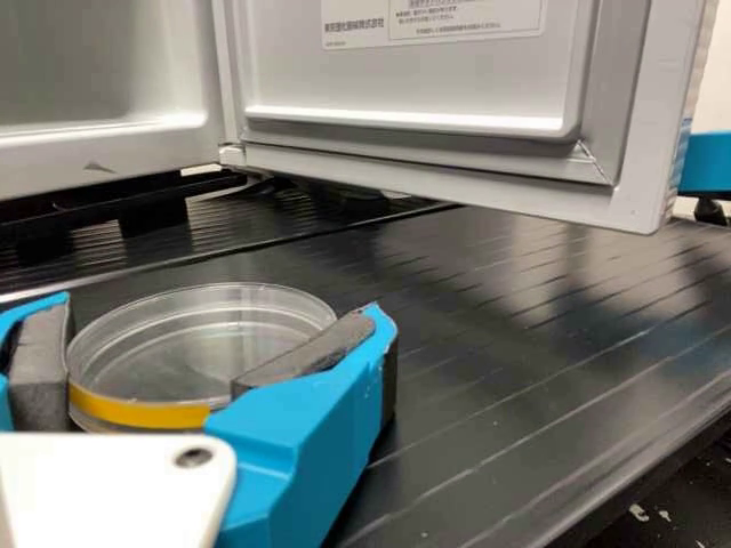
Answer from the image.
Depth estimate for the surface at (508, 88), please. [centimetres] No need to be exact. About 26 centimetres.
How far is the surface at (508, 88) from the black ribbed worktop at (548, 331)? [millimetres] About 122 millimetres.
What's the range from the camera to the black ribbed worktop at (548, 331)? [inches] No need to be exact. About 9 inches.
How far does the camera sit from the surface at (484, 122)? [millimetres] About 268 millimetres.
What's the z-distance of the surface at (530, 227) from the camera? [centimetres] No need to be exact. About 37 centimetres.
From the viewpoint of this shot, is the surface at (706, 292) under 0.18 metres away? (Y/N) N.
